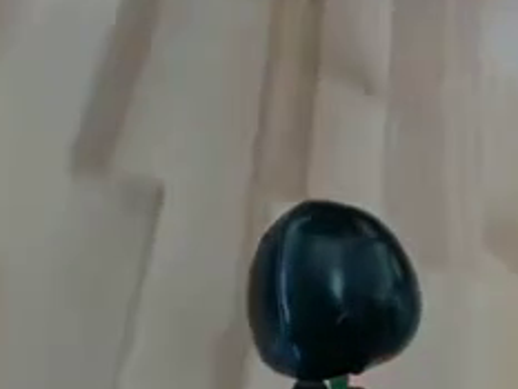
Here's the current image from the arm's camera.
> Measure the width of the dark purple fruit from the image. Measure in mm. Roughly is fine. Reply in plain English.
The width of the dark purple fruit is 23 mm.
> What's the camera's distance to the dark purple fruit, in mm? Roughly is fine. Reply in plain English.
From the viewpoint of this photo, the dark purple fruit is 92 mm away.
